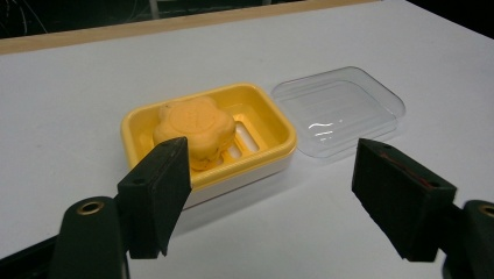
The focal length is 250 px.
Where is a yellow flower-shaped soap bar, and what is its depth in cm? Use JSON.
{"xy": [192, 119], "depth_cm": 19.5}
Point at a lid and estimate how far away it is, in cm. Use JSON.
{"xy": [340, 107], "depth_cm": 28.8}
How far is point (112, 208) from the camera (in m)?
0.063
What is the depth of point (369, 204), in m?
0.088
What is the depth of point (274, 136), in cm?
22.7
